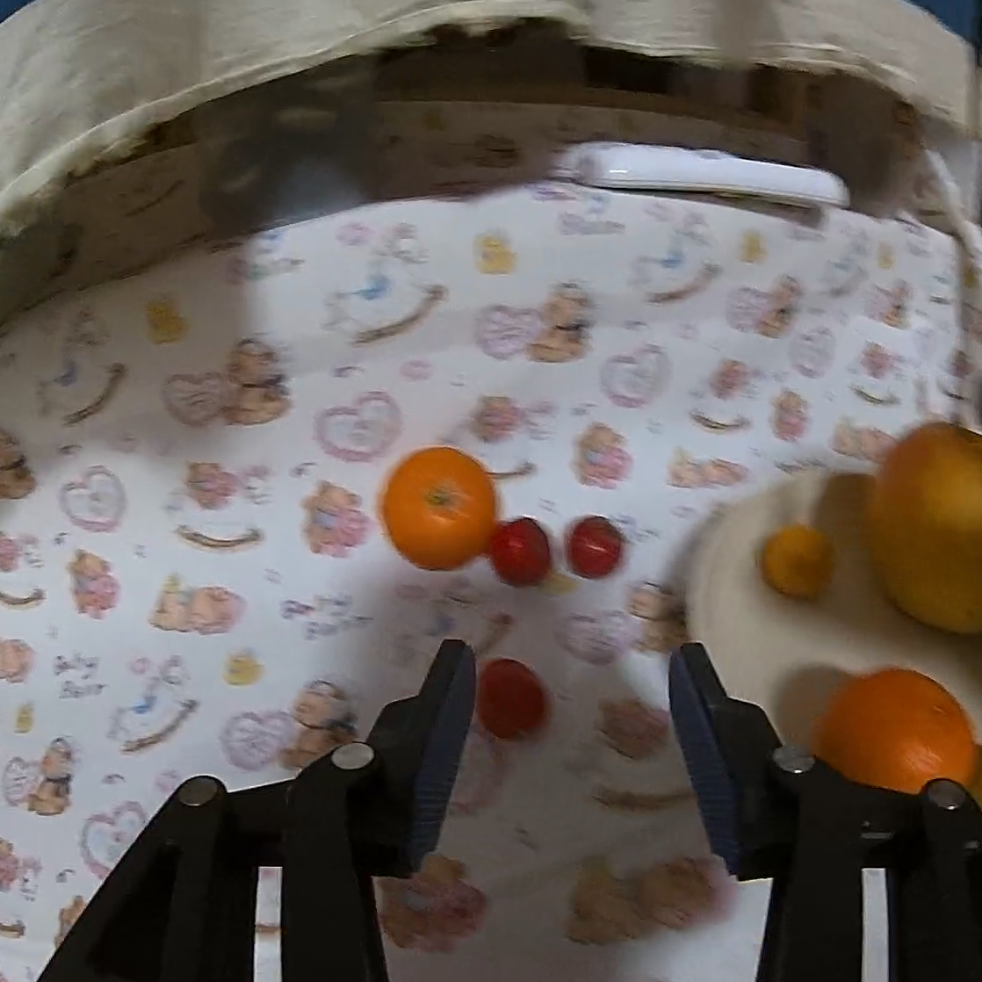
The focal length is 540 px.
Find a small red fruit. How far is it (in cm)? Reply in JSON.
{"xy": [592, 541], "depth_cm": 21.3}
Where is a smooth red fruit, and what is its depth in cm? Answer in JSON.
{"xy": [518, 549], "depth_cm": 20.6}
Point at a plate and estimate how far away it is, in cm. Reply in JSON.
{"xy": [777, 652], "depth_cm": 18.1}
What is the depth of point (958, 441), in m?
0.161
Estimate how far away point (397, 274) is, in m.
0.182
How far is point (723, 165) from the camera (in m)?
0.203
